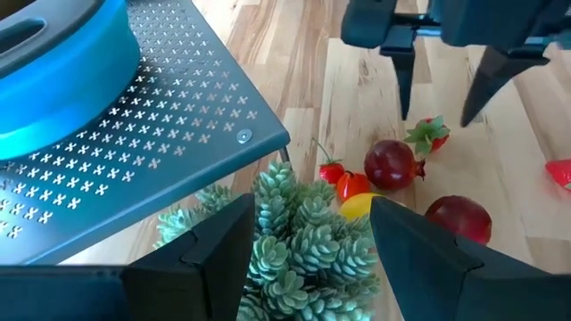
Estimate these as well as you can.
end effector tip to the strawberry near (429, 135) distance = 236 mm
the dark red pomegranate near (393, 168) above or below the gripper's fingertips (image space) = above
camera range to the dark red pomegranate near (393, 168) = 267 mm
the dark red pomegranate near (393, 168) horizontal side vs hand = right
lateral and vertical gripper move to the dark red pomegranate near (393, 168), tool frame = 88 mm to the right; 40 mm down
